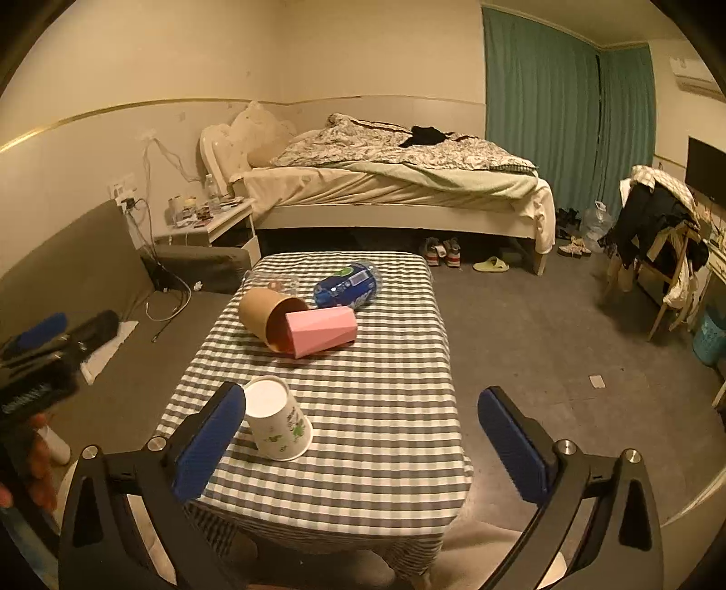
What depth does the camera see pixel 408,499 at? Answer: Around 23 cm.
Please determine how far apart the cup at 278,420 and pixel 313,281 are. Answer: Around 36 cm.
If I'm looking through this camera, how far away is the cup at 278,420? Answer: Around 24 cm.
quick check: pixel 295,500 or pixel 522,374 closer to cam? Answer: Pixel 295,500.
